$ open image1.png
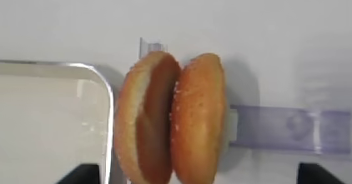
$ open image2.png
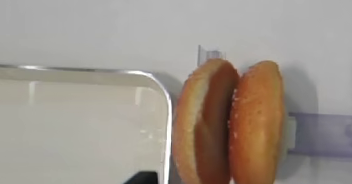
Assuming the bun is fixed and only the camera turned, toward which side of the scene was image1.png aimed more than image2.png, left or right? right
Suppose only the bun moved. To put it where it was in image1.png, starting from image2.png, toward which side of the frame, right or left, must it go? left
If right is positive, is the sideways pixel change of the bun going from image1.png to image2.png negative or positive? positive
